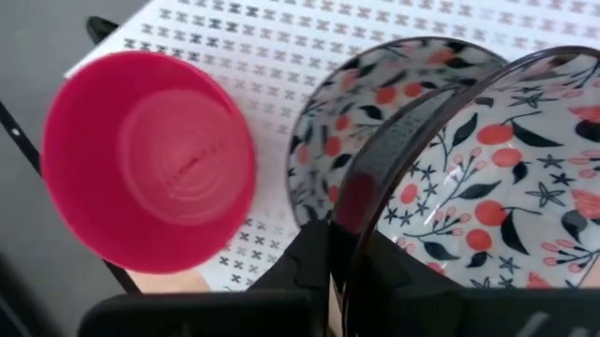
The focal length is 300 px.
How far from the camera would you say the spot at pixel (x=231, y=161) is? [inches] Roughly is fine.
around 8 in
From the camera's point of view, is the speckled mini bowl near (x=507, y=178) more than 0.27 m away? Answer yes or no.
no
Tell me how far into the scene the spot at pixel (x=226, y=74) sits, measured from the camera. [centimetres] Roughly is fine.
around 19 cm
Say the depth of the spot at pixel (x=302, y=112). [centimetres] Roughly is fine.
around 18 cm
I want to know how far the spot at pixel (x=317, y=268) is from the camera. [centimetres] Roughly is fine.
around 7 cm
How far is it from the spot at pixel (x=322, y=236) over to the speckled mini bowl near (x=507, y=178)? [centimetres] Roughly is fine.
around 12 cm
